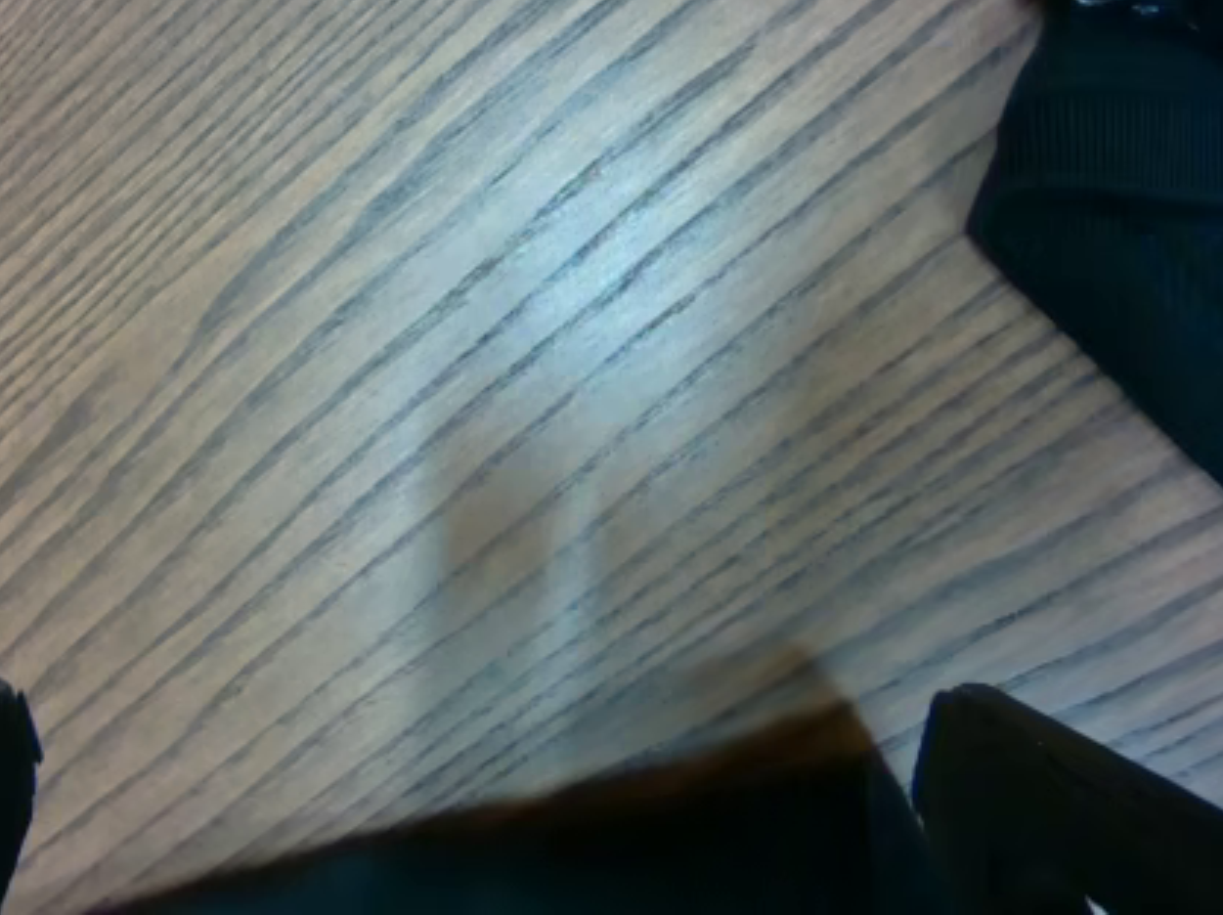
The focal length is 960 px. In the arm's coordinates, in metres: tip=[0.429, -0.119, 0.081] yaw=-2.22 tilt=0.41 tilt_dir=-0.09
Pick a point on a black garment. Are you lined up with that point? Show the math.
Black garment: pixel (1198, 215)
Spot straight below the gripper: (583, 530)
Gap right in the picture: about 0.095 m
Gap up in the picture: about 0.057 m
Picture right, in the arm's axes = (cos(yaw), sin(yaw)) = (cos(-2.22), sin(-2.22)) = (-0.605, -0.797)
Picture up, in the arm's axes = (-sin(yaw), cos(yaw)) = (0.797, -0.605)
Move = gap right * picture right + gap up * picture up = 0.095 * (-0.605, -0.797) + 0.057 * (0.797, -0.605) = (-0.012, -0.110) m
Goal = tip + move = (0.429, -0.119) + (-0.012, -0.110) = (0.417, -0.229) m
Length of the move = sqrt((-0.012)^2 + (-0.110)^2) = 0.111 m
Lined up (within 0.02 m)? 0.111 >= 0.02, so no
